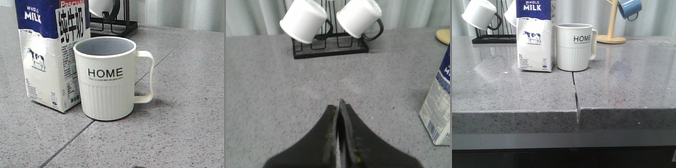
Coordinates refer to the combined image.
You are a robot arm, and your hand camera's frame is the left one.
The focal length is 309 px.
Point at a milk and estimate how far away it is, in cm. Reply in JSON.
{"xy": [50, 43], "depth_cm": 39.1}
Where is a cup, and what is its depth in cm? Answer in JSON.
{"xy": [108, 78], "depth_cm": 39.0}
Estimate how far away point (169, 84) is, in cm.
52.6
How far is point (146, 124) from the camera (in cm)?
41.9
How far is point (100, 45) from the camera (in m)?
0.44
